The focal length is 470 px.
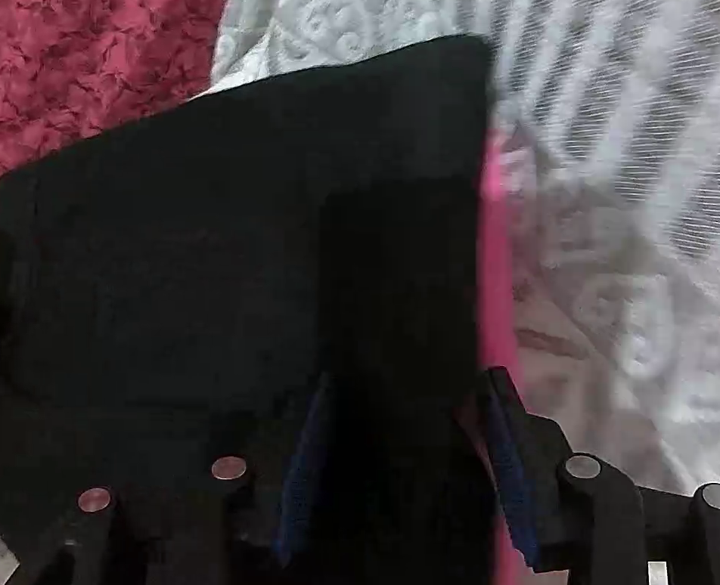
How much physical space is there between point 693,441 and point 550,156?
9.4 centimetres

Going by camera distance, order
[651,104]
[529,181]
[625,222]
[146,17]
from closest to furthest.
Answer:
[651,104]
[625,222]
[529,181]
[146,17]

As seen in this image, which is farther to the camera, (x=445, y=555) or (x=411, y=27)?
(x=411, y=27)

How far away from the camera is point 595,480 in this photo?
0.069 meters

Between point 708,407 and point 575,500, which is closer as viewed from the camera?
point 575,500

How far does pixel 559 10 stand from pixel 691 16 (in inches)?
1.64

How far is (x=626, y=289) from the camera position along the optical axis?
0.115m

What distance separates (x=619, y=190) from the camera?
108 millimetres

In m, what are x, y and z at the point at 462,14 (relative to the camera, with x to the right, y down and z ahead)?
(0.034, -0.096, 0.138)

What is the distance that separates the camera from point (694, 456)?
0.099 meters

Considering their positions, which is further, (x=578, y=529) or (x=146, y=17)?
(x=146, y=17)

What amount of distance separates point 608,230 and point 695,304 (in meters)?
0.033

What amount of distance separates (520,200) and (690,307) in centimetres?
6.4

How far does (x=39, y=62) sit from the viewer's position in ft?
0.645

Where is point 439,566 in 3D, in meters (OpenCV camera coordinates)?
(0.018, 0.068, 0.100)

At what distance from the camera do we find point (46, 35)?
0.619 ft

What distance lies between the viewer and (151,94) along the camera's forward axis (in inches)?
9.27

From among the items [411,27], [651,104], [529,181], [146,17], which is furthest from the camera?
[146,17]

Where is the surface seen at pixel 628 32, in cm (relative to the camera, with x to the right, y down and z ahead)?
(6.3, -6.2, 8.6)

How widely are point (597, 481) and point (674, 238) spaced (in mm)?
65

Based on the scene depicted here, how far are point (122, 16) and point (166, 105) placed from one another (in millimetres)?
61

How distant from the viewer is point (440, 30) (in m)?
0.152

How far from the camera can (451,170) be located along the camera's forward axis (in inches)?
5.23
